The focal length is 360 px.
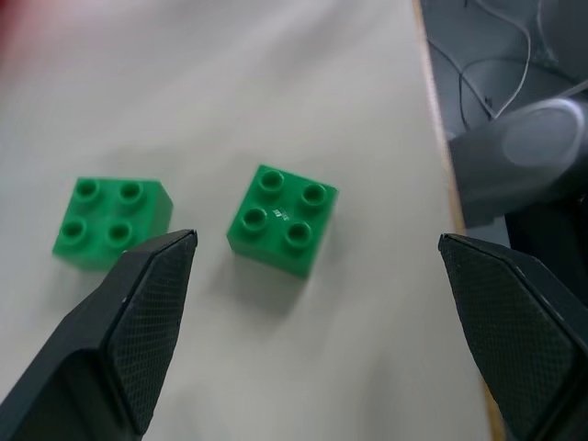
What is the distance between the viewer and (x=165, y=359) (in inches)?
3.07

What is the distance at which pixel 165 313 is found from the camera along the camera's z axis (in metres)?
0.079

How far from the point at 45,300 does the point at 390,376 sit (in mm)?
126

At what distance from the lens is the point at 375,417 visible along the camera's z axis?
4.34 inches

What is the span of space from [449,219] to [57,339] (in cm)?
13.1

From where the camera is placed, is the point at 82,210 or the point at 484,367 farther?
the point at 82,210

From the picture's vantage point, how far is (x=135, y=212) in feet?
0.430

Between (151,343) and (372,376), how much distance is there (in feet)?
0.247

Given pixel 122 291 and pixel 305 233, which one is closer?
pixel 122 291

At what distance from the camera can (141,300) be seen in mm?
67

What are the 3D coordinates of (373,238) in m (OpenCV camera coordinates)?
(0.030, 0.006, 0.137)

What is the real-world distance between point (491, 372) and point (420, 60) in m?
0.156

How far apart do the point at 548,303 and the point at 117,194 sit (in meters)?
0.132

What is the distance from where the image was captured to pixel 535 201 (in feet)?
1.068

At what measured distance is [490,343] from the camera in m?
0.076

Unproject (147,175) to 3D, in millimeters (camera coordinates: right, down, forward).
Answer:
(-62, -20, 153)

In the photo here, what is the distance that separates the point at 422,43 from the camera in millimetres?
186

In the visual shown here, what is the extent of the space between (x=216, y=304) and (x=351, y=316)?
0.157 ft

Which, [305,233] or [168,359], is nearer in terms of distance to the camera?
[168,359]

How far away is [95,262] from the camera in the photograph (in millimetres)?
127

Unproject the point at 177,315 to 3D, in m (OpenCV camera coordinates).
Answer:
(-0.028, 0.023, 0.087)
